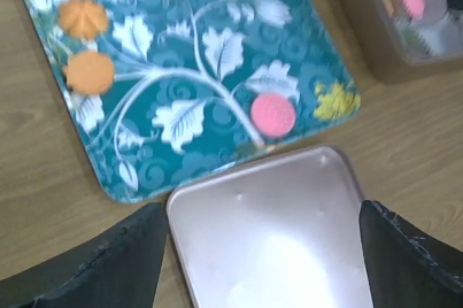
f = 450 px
For the gripper to line itself up with the tin at (354, 7), does it need to move left or right?
right
Is the tray at (229, 53) too far for the gripper's fingertips, given they can travel 0.5 metres at most? Write 1 for yes and 0 for no.
0
